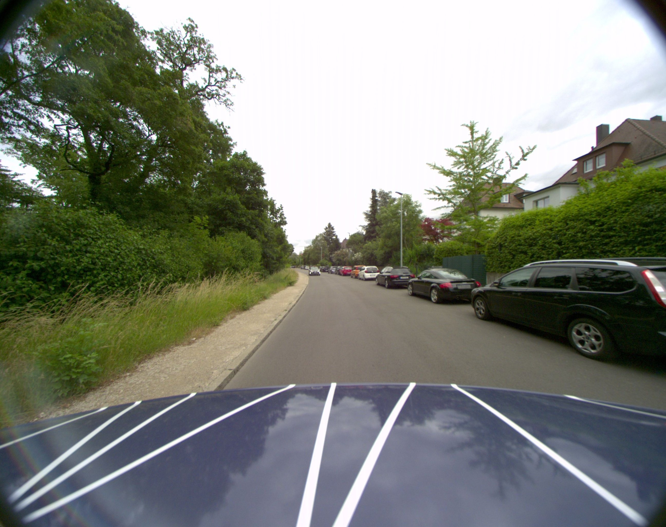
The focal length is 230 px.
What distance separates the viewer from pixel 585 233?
6.74 meters

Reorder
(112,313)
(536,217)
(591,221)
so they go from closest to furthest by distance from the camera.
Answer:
(112,313) → (591,221) → (536,217)

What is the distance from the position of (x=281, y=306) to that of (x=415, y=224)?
2132 cm

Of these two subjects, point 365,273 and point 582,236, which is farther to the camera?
point 365,273

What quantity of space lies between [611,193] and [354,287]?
13.4 metres

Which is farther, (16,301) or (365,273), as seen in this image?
(365,273)

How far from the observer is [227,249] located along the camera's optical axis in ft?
39.8

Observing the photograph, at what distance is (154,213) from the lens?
11.0 m

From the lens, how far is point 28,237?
165 inches

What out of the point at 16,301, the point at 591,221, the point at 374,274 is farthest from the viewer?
the point at 374,274

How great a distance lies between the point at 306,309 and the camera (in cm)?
932

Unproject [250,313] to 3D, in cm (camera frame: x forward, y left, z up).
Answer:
(807, 290, -164)

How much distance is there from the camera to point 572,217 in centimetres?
730

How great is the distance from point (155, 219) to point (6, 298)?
7693 mm

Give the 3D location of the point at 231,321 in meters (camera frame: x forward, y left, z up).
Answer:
(6.86, 3.00, -1.61)

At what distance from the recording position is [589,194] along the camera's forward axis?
7.53 meters

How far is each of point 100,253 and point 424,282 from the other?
994 cm

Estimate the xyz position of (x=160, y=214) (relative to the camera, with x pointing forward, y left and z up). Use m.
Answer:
(11.74, 8.74, 2.57)

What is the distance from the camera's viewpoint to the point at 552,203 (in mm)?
21484

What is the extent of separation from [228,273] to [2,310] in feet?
26.4

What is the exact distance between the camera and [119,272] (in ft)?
16.6

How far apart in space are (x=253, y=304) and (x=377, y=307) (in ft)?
15.9

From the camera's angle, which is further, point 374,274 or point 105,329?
point 374,274
